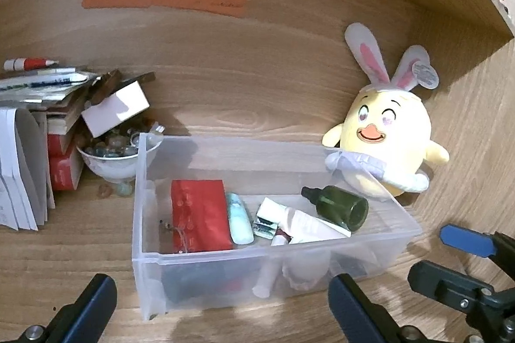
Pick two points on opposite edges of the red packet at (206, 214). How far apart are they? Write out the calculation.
Physical span ≈ 5.5 cm
Edge pixels: (172, 217), (227, 213)
Apparent span = √((227 − 172)² + (217 − 213)²) = 55 px
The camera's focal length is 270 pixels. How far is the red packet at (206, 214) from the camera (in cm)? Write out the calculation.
Depth = focal length × physical span / apparent span = 270 × 5.5 / 55 = 27.0 cm
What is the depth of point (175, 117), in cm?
36.7
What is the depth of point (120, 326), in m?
0.179
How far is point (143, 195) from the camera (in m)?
0.187
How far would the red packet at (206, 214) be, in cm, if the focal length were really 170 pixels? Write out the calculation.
Depth = focal length × physical span / apparent span = 170 × 5.5 / 55 = 17.0 cm
